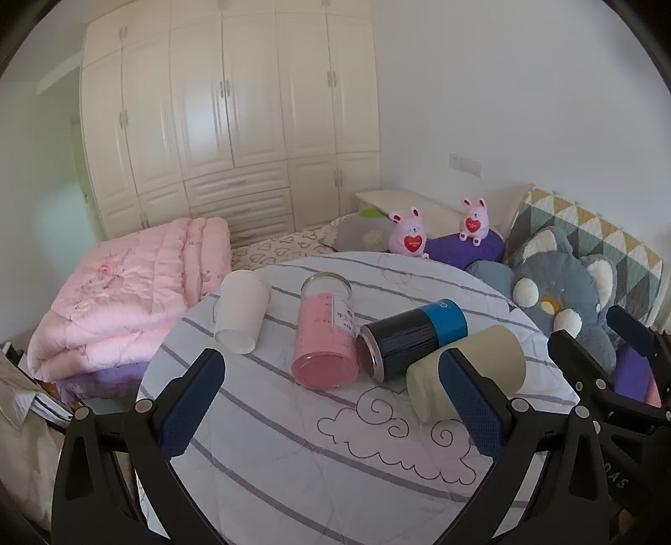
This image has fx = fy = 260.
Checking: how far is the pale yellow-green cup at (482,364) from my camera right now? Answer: 19 centimetres
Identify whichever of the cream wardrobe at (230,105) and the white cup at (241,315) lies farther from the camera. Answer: the cream wardrobe
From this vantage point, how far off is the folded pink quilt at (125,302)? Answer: 65 centimetres
